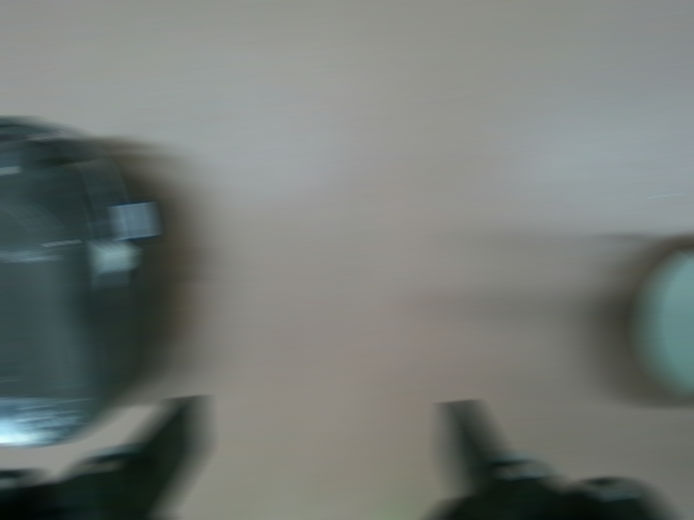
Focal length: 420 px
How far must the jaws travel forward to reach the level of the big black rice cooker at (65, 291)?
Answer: 28.9 centimetres
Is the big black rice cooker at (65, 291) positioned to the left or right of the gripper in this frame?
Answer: left
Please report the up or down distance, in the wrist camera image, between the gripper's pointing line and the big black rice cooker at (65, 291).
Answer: up by 0.7 centimetres
